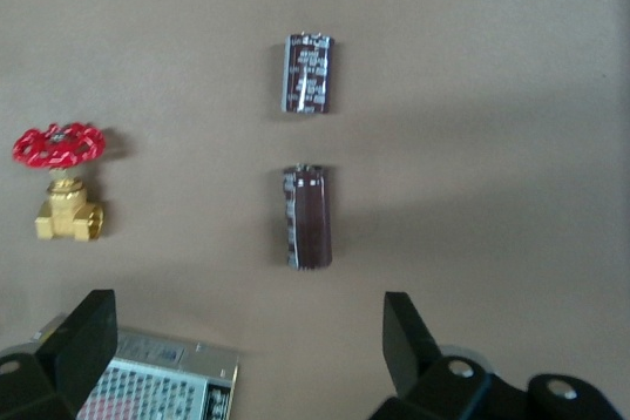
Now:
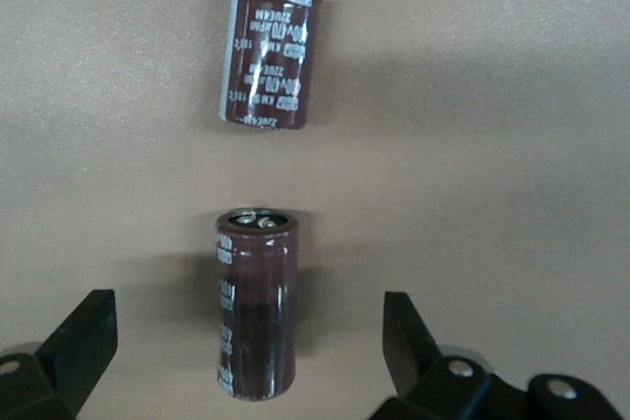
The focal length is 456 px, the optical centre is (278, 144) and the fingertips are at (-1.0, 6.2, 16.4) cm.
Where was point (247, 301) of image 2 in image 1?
[301, 210]
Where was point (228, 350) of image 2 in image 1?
[293, 241]
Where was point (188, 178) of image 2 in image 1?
[263, 149]
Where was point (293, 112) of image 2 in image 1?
[323, 104]
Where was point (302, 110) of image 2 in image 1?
[327, 103]
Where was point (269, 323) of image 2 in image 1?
[315, 222]
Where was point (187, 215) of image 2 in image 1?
[263, 171]
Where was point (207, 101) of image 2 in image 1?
[271, 103]
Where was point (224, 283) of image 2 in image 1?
[289, 201]
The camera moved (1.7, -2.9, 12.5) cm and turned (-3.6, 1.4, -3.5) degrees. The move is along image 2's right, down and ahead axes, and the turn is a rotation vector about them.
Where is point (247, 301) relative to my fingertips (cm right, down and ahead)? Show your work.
Same point in image 1: (301, 210)
Lens distortion: small
Corrected for the turn = (301, 210) rotated by (3.6, -1.4, 3.5) degrees = (287, 182)
Parallax in y = 182 - 301 = -119 px
Pixels from centre = 182 - 144 = 38 px
Depth = (focal length * move down - pixels from centre * move ahead) / parallax = (456 * (-2.9) - 38 * 12.5) / (-119) = (-1322.4 - 475) / (-119) = -1797.4 / (-119) = 15.1 cm
Right of the camera = (x - centre x) * depth / focal length = (247 - 278) * 15.1 / 456 = -1.0 cm
Down from the camera = (y - centre y) * depth / focal length = (301 - 144) * 15.1 / 456 = 5.2 cm
Offset = (right, down, depth) - fingertips = (-1.0, 5.2, 15.1) - (-1.0, 6.2, 16.4) = (0.0, -1.0, -1.3) cm
Between the fingers? maybe
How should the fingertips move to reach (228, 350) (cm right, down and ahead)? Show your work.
Same point in image 1: (293, 241)
Lens distortion: small
Corrected for the turn = (293, 241) rotated by (3.6, -1.4, 3.5) degrees = (277, 212)
Parallax in y = 212 - 350 = -138 px
Pixels from centre = 212 - 144 = 68 px
Depth = (focal length * move down - pixels from centre * move ahead) / parallax = (456 * (-2.9) - 68 * 12.5) / (-138) = (-1322.4 - 850) / (-138) = -2172.4 / (-138) = 15.7 cm
Right of the camera = (x - centre x) * depth / focal length = (228 - 278) * 15.7 / 456 = -1.7 cm
Down from the camera = (y - centre y) * depth / focal length = (350 - 144) * 15.7 / 456 = 7.1 cm
Offset = (right, down, depth) - fingertips = (-1.7, 7.1, 15.7) - (-1.0, 6.2, 16.4) = (-0.7, 0.9, -0.7) cm
Between the fingers? yes
